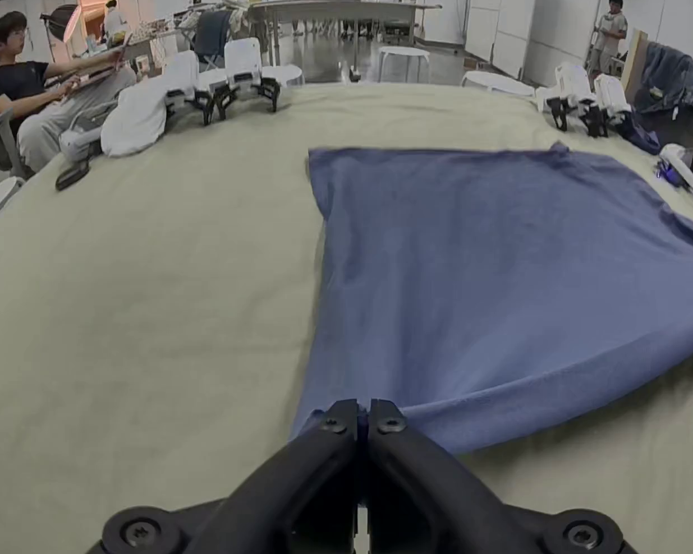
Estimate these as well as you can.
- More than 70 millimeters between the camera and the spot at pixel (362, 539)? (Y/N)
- Y
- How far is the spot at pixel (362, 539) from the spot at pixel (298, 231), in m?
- 0.298 meters
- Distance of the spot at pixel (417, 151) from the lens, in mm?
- 482 millimeters
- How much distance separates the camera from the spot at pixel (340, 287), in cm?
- 28.9 centimeters
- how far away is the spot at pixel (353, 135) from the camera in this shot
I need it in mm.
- 538 millimeters
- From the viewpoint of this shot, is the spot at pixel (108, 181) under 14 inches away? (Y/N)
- N
